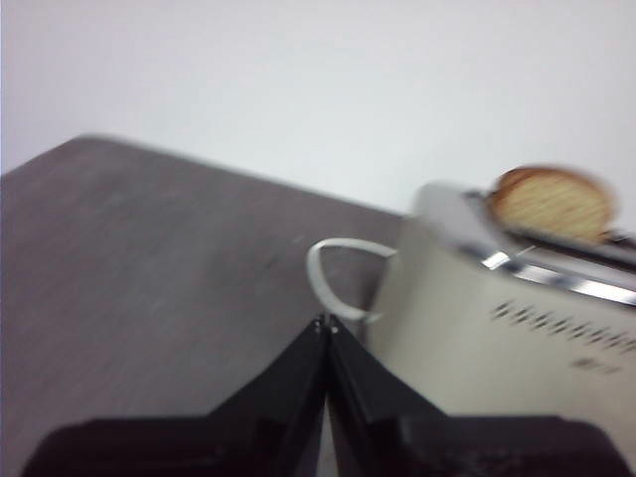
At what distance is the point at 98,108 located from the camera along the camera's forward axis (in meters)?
0.707

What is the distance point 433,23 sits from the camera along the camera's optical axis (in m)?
0.670

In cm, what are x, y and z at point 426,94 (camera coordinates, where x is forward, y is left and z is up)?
(72.3, -16.2, 23.1)

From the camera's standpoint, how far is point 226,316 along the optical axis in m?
0.435

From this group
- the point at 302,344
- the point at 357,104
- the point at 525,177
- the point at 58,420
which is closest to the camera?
the point at 302,344

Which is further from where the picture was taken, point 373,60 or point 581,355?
point 373,60

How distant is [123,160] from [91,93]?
0.400 feet

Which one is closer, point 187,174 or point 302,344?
point 302,344

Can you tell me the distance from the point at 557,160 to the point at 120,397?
0.750 metres

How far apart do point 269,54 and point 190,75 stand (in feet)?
0.413

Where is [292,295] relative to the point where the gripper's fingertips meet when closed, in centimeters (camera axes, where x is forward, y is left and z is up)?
(36.1, 3.6, -3.5)

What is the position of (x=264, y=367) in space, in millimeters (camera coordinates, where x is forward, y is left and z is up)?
(392, 53, -111)

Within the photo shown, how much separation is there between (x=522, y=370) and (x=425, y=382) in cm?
6.7

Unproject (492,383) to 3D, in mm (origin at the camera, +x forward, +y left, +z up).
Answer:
(320, -118, -102)

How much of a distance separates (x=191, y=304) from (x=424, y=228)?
0.240 metres

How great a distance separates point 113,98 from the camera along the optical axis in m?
0.702

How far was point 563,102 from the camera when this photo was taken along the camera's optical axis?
2.393 feet

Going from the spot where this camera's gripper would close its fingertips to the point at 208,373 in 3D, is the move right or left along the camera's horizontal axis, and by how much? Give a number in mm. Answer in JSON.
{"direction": "left", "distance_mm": 96}

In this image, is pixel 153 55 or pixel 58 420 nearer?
pixel 58 420

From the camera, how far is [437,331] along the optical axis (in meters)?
0.316

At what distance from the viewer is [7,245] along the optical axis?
1.427 ft

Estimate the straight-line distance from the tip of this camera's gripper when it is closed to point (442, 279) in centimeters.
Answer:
19.0

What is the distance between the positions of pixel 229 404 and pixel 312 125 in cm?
69.2

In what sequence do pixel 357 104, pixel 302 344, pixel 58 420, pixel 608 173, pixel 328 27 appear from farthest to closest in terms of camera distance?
pixel 608 173
pixel 357 104
pixel 328 27
pixel 58 420
pixel 302 344

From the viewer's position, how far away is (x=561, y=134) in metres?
0.756

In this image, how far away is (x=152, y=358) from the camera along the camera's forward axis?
367mm

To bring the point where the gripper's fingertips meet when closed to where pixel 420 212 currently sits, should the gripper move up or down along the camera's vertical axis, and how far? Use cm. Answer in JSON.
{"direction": "up", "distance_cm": 4.7}
